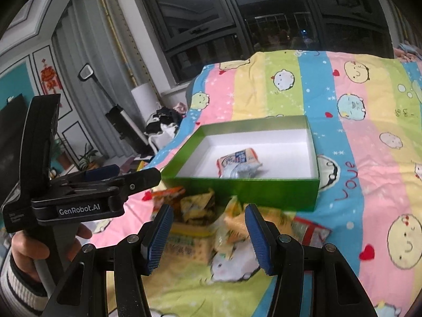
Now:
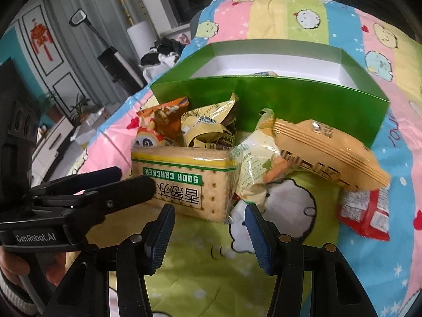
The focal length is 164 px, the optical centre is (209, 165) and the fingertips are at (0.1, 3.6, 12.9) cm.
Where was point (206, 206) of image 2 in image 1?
[196, 256]
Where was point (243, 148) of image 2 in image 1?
[216, 224]
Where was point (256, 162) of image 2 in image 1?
[225, 232]
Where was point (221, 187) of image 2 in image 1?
[204, 246]
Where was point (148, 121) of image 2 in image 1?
[160, 203]
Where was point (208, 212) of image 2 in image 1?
[198, 260]
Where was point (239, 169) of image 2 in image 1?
[215, 236]
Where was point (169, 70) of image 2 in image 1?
[171, 154]
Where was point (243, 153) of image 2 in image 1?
[216, 227]
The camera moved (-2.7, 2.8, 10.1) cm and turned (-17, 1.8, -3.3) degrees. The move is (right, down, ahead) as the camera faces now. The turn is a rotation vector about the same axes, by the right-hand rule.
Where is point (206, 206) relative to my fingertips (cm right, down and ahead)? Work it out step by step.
Match in image 1: (196, 256)
Lens distortion: too large to triangulate
Estimated depth ≈ 12.9 cm
Right of the camera = (x − centre x) × depth ÷ focal length = (206 − 209) × 12.9 ÷ 164 = -0.2 cm
Down from the camera = (y − centre y) × depth ÷ focal length = (206 − 165) × 12.9 ÷ 164 = 3.2 cm
Offset = (right, down, depth) − fingertips = (-0.2, 3.2, 12.9) − (0.1, 3.6, 12.9) = (-0.3, -0.4, 0.0) cm
Between the fingers? yes
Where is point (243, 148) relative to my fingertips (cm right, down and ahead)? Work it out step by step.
Match in image 1: (216, 224)
Lens distortion: small
Without the rotation = (216, 224) rotated by (17, -1.8, 3.3) degrees = (209, 173)
Disparity in x = 209 − 243 = -34 px
Pixels from centre = 209 − 209 = 0 px
Depth = (focal length × move right − pixels from centre × move ahead) ÷ disparity = (164 × (-2.7) − 0 × 10.1) ÷ (-34) = (-442.8 − 0) ÷ (-34) = -442.8 ÷ (-34) = 13.0 cm
Right of the camera = (x − centre x) × depth ÷ focal length = (243 − 209) × 13.0 ÷ 164 = 2.7 cm
Down from the camera = (y − centre y) × depth ÷ focal length = (148 − 165) × 13.0 ÷ 164 = -1.3 cm
Offset = (right, down, depth) − fingertips = (2.7, -1.3, 13.0) − (0.1, 3.6, 12.9) = (2.6, -4.9, 0.1) cm
Between the fingers? no
